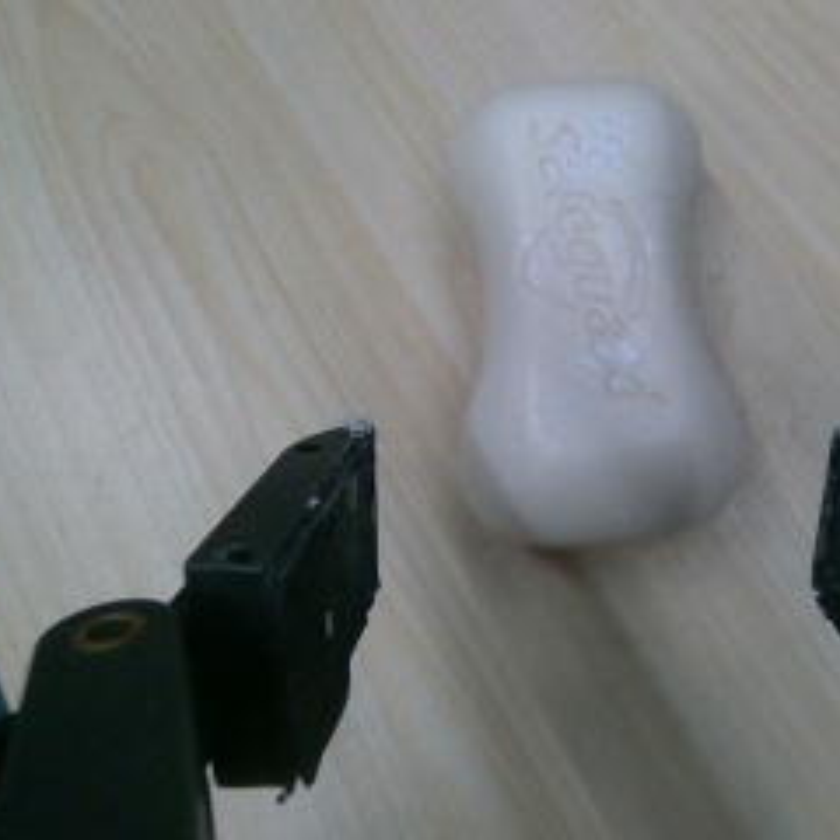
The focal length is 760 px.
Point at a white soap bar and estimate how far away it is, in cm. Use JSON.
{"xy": [603, 439], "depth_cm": 13.3}
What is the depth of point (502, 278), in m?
0.141
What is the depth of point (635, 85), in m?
0.150
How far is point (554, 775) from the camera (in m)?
0.143
